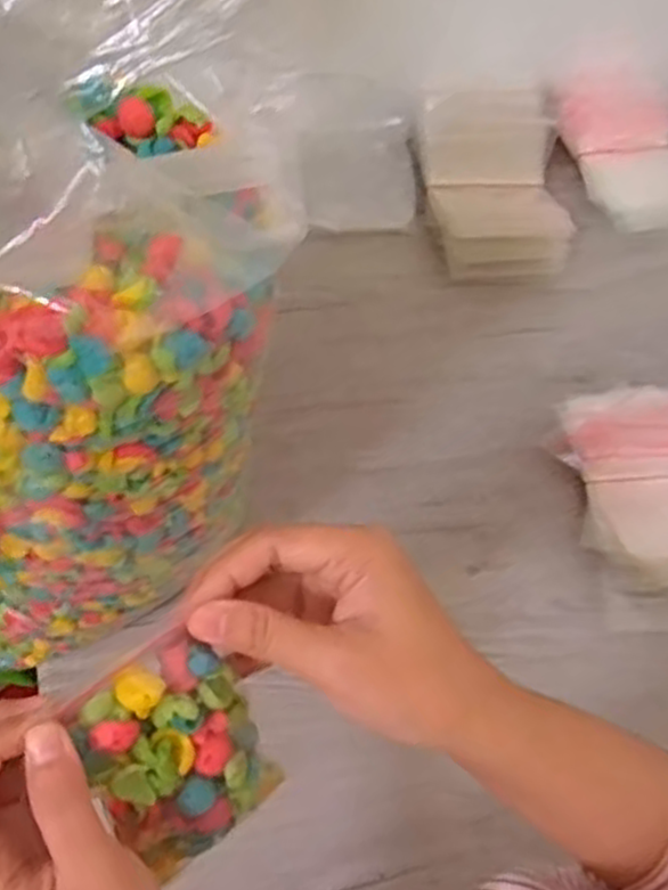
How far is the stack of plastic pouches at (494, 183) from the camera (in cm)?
72.3
